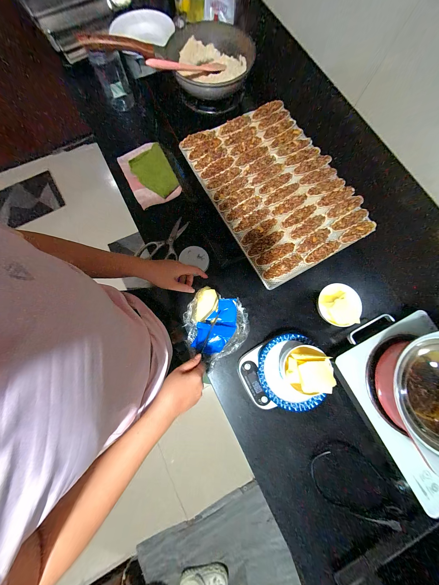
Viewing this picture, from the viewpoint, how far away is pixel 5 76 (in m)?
1.363

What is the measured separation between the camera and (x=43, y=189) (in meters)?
1.564

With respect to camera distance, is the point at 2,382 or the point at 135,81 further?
the point at 135,81

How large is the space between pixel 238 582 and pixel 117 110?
246.2 centimetres

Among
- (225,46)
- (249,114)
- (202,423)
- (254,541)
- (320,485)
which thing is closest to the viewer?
(320,485)

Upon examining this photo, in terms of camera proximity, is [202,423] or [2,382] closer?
[2,382]

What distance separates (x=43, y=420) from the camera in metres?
0.154

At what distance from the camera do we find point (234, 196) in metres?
0.458

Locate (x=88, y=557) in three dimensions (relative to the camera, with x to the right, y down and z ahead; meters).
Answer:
(-0.781, 1.577, 1.108)

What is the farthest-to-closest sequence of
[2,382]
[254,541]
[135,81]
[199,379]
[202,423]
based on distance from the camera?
[202,423]
[254,541]
[135,81]
[199,379]
[2,382]

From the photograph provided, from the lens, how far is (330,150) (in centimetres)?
48.5

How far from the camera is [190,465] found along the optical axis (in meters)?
1.364

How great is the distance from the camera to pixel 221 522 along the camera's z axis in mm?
1098

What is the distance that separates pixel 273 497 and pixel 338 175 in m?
0.810

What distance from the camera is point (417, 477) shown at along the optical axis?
41.1cm

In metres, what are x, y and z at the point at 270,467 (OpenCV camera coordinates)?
(0.124, 0.424, 0.452)

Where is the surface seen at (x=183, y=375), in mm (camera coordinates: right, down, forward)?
(-71, 166, 371)

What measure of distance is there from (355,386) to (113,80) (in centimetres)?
126.7

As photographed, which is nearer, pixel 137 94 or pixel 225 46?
pixel 225 46

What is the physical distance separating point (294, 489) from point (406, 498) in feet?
0.781

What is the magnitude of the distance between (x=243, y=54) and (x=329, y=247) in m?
0.658

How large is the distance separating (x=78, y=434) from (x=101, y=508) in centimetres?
21.6

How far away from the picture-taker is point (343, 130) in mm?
469
